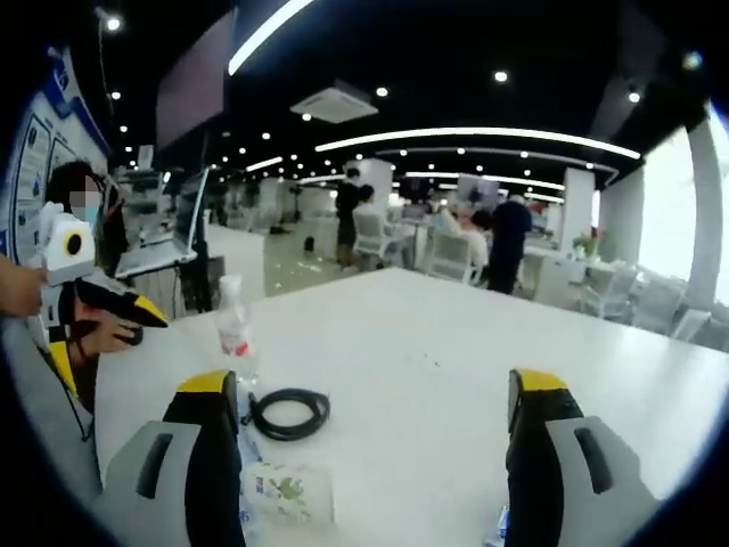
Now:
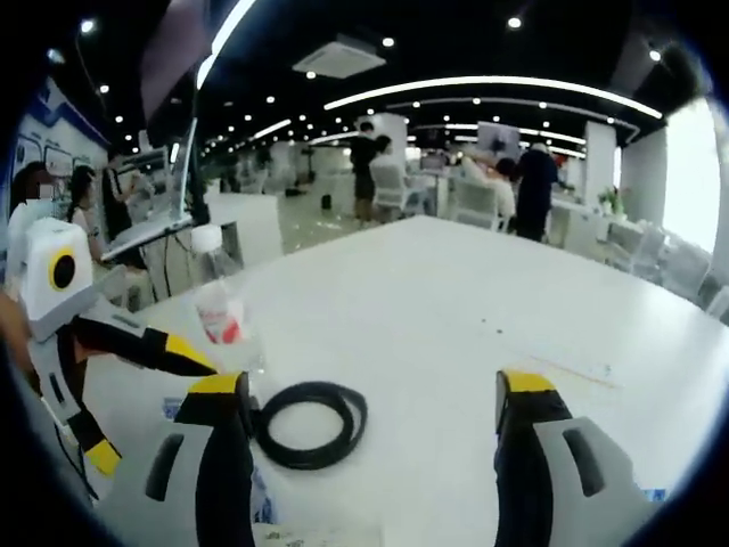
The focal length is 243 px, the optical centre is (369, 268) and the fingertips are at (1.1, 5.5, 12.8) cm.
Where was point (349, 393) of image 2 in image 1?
[320, 397]
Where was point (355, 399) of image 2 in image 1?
[323, 401]
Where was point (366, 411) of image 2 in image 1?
[329, 408]
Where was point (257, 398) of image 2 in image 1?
[255, 394]
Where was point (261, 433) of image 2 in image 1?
[256, 415]
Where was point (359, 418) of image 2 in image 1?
[324, 413]
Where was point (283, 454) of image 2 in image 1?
[270, 428]
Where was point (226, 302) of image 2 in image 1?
[240, 328]
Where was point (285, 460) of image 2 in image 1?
[270, 433]
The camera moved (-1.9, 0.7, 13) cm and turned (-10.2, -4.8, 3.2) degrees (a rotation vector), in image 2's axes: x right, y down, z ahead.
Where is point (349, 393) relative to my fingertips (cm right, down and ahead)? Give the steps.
Same point in image 1: (320, 397)
Lens distortion: too large to triangulate
Estimated depth: about 21.9 cm
Right of the camera: about -2.1 cm
Down from the camera: about 12.5 cm
From the fingertips = (right, down, depth) - fingertips = (-2.1, 12.5, 21.9) - (1.1, 5.5, 12.8) = (-3.2, 7.0, 9.1) cm
Would closing now pinch that exact spot? no
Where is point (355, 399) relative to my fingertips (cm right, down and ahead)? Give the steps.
Same point in image 1: (323, 401)
Lens distortion: too large to triangulate
Estimated depth: about 21.3 cm
Right of the camera: about -1.4 cm
Down from the camera: about 12.8 cm
From the fingertips = (right, down, depth) - fingertips = (-1.4, 12.8, 21.3) - (1.1, 5.5, 12.8) = (-2.5, 7.3, 8.5) cm
Would closing now pinch that exact spot? no
